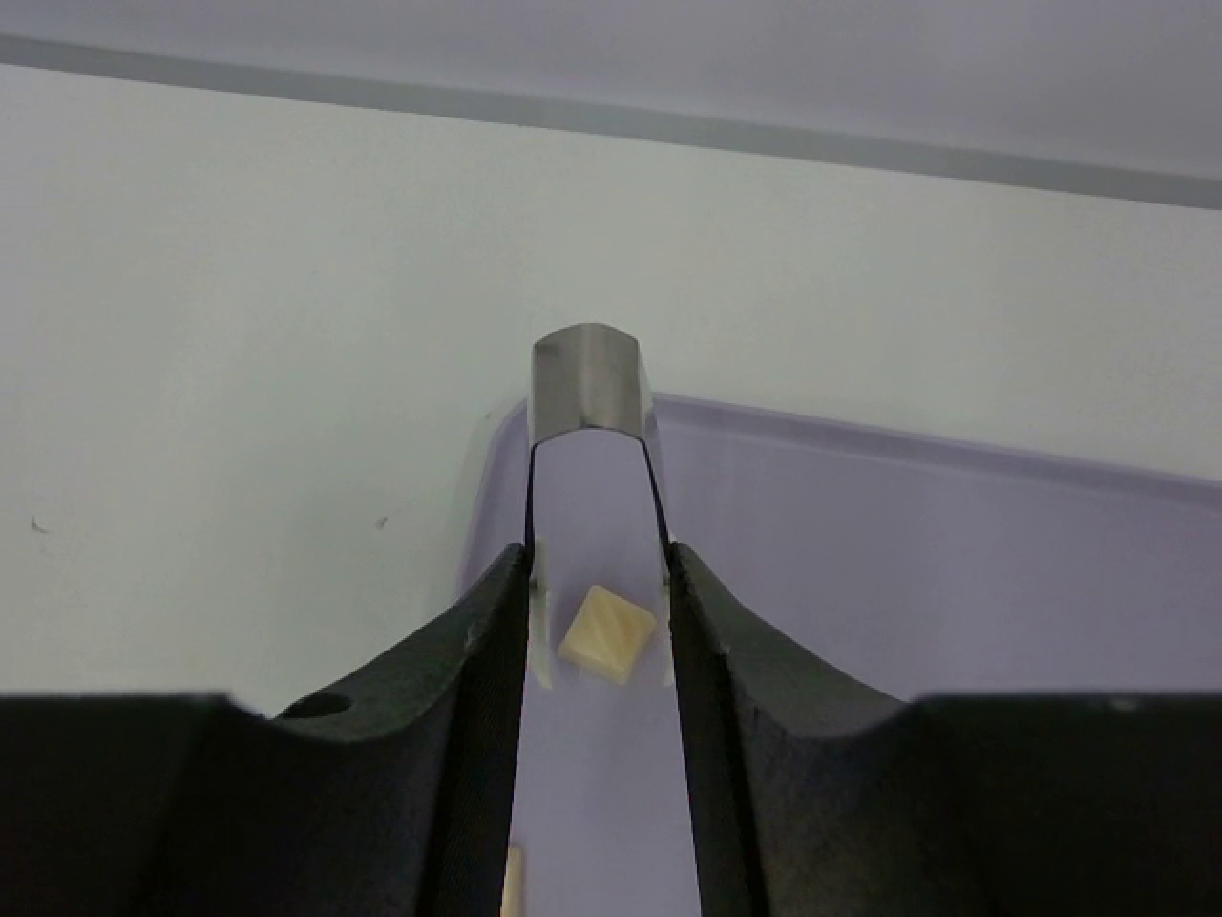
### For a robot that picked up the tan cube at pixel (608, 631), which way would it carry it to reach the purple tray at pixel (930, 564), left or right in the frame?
Right

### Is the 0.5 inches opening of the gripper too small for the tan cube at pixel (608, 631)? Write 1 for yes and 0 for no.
1

